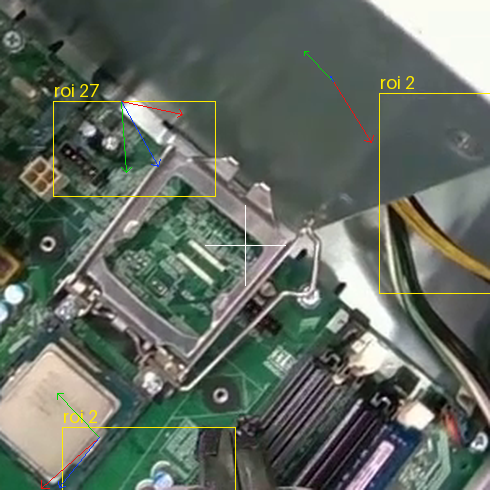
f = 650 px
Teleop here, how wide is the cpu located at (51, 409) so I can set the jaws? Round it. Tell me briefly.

Best guess: 3 cm.

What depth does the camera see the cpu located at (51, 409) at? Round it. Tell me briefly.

20 cm from the camera.

